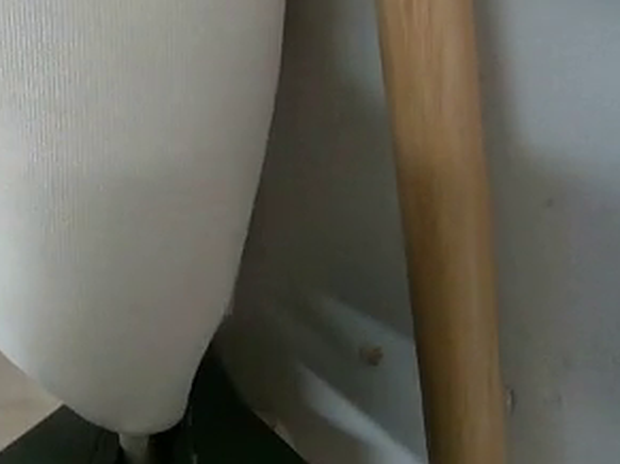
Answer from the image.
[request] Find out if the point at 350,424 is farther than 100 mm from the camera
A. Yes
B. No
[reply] A. Yes
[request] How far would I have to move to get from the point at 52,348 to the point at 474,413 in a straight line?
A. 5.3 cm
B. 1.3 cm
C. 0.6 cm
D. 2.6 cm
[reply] A. 5.3 cm
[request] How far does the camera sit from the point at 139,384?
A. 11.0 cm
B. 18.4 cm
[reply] A. 11.0 cm
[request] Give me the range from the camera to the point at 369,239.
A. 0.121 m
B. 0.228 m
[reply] A. 0.121 m
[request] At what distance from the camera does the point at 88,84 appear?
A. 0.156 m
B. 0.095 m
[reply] B. 0.095 m
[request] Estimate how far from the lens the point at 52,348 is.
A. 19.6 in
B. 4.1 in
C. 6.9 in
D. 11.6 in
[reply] B. 4.1 in
